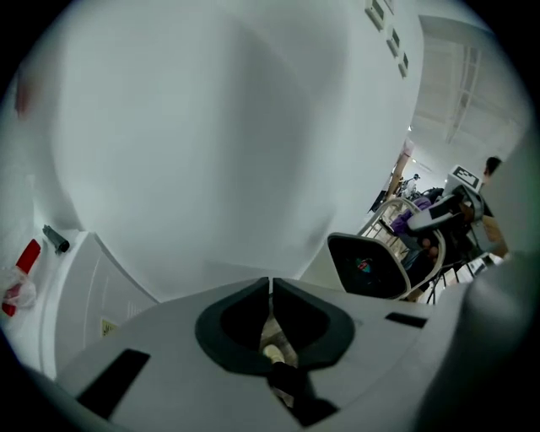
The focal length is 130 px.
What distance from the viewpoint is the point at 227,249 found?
1.045ft

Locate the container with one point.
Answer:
[367,265]

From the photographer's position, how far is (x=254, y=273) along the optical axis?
485 mm

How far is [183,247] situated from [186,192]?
0.136 metres

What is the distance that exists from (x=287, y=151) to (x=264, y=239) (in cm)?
24.1

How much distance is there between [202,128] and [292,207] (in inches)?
10.53

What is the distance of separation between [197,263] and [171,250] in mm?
86

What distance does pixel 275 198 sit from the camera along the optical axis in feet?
0.950

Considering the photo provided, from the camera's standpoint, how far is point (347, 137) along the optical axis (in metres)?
0.270

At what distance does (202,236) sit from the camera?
0.839 ft

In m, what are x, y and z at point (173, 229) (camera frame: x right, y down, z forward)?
(-0.186, 0.026, 0.211)

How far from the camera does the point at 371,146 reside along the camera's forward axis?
0.344m

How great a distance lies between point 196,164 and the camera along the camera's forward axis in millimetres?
169

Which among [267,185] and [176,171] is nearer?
[176,171]

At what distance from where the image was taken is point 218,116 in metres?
0.142

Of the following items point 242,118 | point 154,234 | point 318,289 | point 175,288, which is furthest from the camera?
point 175,288

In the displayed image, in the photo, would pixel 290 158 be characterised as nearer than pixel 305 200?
Yes

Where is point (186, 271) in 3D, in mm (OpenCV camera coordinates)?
(-228, 150, 295)
